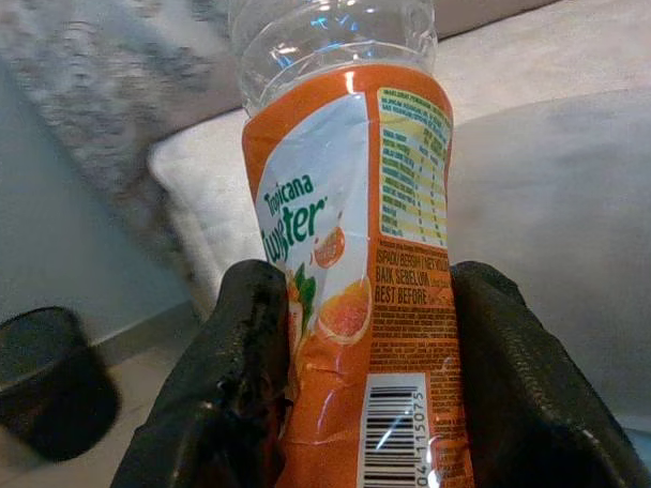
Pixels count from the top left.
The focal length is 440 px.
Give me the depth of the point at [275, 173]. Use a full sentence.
The camera is separated from the point at [275, 173] by 3.6 inches.
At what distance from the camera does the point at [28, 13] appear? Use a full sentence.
From the viewpoint of this photo, the point at [28, 13] is 24.8 inches away.
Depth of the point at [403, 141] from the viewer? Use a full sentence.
The point at [403, 141] sits 3.2 inches from the camera.
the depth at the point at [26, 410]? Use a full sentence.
The point at [26, 410] lies at roughly 33.0 inches from the camera.
